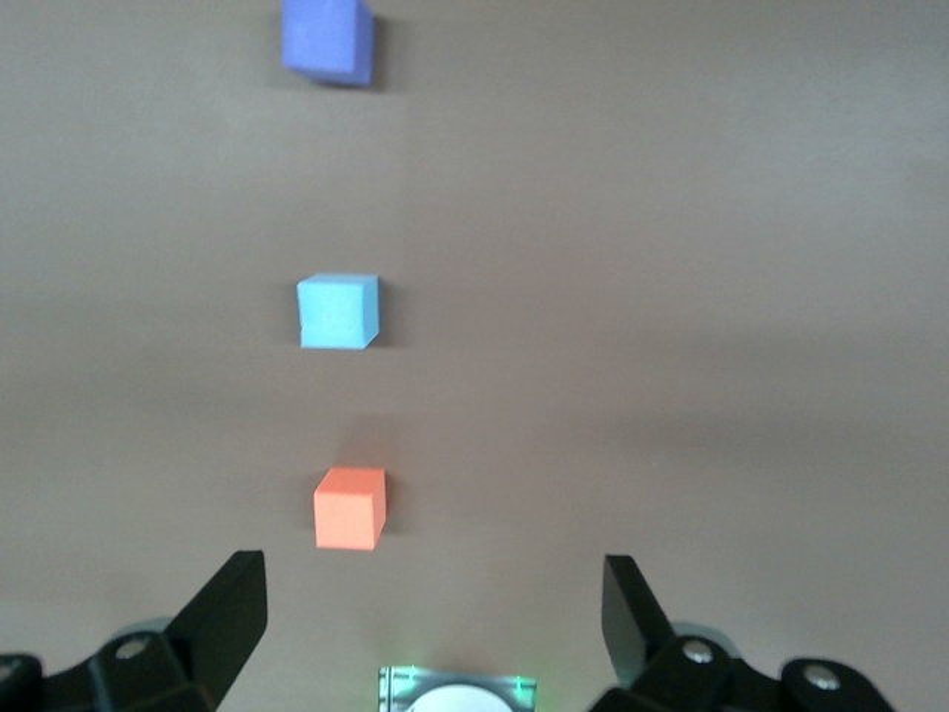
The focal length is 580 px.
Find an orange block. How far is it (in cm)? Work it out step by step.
Pixel: (350, 508)
Opposite edges: (348, 550), (352, 468)
Apparent size = √((352 - 348)² + (550 - 468)²) = 82 px
Real size ≈ 8.5 cm
Depth = focal length · real size / apparent size = 580 · 8.5 / 82 = 60.1 cm
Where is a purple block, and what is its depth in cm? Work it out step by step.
Pixel: (328, 40)
Opposite edges: (282, 43), (374, 43)
Apparent size = 374 - 282 = 92 px
Real size ≈ 7.9 cm
Depth = focal length · real size / apparent size = 580 · 7.9 / 92 = 49.8 cm
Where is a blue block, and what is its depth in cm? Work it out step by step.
Pixel: (338, 312)
Opposite edges: (298, 312), (378, 312)
Apparent size = 378 - 298 = 80 px
Real size ≈ 7.5 cm
Depth = focal length · real size / apparent size = 580 · 7.5 / 80 = 54.4 cm
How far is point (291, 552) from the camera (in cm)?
67.1
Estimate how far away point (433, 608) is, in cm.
68.4
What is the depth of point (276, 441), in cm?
63.2
